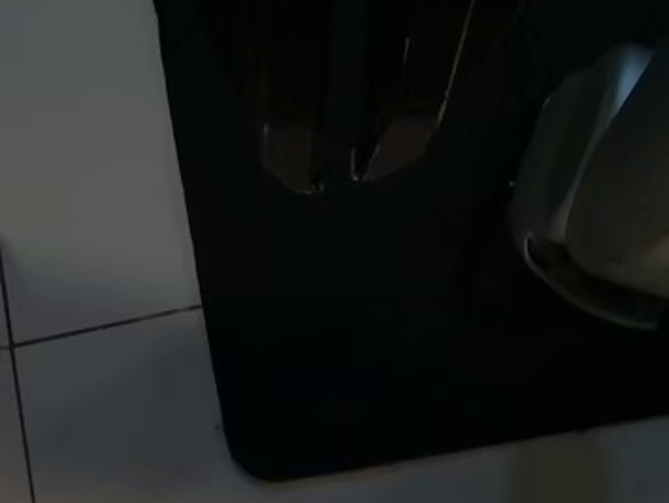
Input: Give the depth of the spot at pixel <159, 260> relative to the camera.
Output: 59.8 centimeters
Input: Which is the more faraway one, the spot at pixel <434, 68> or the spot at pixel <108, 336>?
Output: The spot at pixel <108, 336>
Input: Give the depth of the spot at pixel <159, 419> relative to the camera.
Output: 58.3 centimeters
